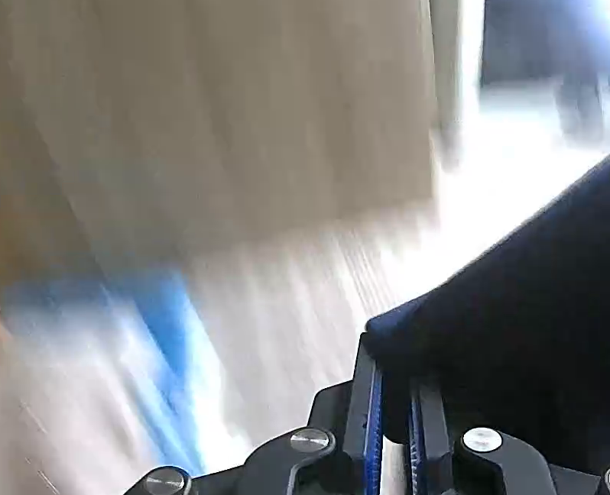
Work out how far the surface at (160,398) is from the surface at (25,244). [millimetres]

Somewhere around 224 millimetres.

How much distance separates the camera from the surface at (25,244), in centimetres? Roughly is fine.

About 44 centimetres.

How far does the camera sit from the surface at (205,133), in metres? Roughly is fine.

Its depth is about 0.42 metres.

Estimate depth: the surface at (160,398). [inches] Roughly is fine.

The camera is 15 inches from the surface at (160,398).

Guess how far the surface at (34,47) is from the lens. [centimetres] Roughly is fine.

34 centimetres from the camera.

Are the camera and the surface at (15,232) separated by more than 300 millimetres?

Yes.

